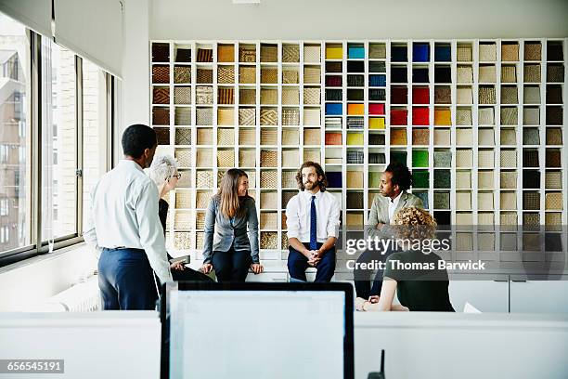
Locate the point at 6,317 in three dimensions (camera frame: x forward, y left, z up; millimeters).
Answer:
(1397, 668, -307)

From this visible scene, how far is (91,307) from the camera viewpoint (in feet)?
15.2

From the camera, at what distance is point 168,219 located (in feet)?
20.8

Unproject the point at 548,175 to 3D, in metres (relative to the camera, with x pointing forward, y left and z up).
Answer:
(6.30, -2.86, 0.16)

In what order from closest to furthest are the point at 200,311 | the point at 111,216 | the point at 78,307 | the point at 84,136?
1. the point at 200,311
2. the point at 111,216
3. the point at 78,307
4. the point at 84,136

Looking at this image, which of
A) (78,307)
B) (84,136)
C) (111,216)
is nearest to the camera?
(111,216)

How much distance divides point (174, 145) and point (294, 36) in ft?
6.14

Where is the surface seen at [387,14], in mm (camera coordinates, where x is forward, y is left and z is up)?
(6664, -1186, 2005)

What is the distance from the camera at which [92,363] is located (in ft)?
4.52

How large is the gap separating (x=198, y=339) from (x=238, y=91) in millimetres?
5367

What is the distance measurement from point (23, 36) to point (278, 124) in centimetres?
284

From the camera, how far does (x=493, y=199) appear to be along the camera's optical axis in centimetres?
634

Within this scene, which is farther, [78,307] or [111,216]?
[78,307]

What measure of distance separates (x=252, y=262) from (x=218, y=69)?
2.48 meters

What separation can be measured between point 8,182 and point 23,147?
33 cm

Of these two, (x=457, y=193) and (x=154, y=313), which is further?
(x=457, y=193)

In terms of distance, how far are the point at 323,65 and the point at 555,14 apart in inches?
110

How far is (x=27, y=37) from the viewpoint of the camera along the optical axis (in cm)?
423

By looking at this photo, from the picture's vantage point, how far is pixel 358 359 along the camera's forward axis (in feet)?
4.54

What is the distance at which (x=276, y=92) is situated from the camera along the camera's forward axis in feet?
21.0

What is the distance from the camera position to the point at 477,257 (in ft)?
21.2

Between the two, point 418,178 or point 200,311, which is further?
point 418,178

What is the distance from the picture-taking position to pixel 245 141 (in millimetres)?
6379
